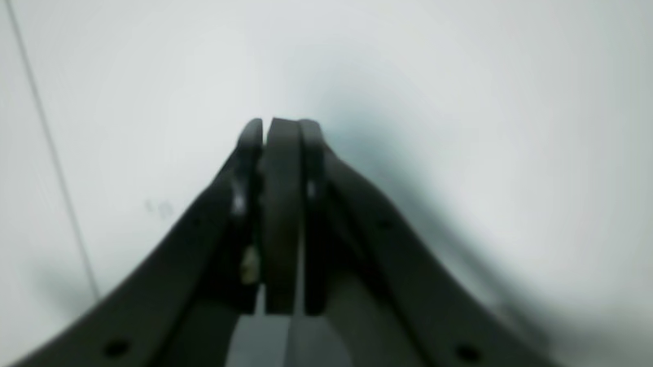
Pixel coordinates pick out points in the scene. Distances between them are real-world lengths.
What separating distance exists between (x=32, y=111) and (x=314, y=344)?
13.5cm

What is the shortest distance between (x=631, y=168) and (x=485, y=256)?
5.1 cm

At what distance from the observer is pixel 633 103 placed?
5.73 inches

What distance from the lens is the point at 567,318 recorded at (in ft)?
0.474

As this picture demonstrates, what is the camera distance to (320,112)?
0.500 feet

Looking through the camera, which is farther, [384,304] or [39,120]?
[39,120]

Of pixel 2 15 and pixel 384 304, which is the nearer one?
pixel 384 304

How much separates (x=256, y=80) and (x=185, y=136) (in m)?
0.032

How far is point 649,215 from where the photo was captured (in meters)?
0.144

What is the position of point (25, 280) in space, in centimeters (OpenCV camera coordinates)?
(-11.4, 3.7, 15.9)

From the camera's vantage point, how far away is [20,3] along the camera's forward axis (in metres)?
0.161

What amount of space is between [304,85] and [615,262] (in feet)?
0.369

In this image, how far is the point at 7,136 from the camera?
0.528 feet

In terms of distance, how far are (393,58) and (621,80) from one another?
0.070m

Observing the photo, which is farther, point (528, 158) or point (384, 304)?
point (528, 158)

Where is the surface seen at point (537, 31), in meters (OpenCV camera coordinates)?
(0.066, -0.048, 0.148)

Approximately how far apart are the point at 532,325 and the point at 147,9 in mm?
169

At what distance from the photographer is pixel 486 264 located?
14.7 centimetres

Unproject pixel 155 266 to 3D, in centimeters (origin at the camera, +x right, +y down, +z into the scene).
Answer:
(-2.8, 1.4, 7.1)

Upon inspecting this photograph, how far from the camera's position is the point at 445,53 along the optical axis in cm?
15.0

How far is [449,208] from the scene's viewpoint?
0.149m
